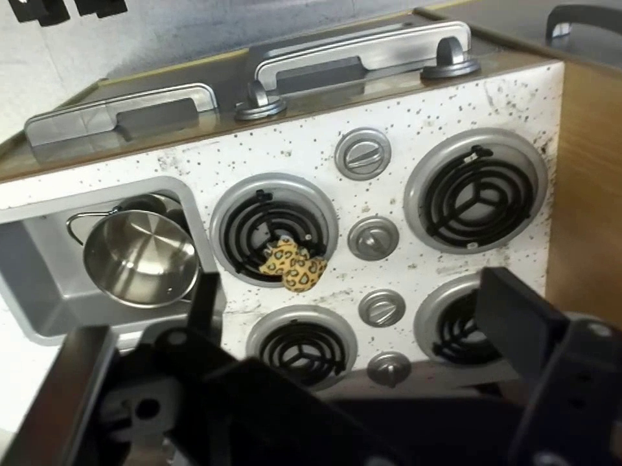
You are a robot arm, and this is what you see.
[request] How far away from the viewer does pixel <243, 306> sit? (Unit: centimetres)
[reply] 54.1 centimetres.
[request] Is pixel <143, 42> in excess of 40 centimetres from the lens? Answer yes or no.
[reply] Yes.
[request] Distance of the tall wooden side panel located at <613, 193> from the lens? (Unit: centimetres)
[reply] 40.2 centimetres.
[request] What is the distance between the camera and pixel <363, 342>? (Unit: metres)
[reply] 0.572 metres.
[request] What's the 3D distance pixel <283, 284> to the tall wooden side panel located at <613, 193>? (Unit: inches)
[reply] 11.9 inches.
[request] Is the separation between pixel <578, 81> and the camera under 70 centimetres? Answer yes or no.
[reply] Yes.
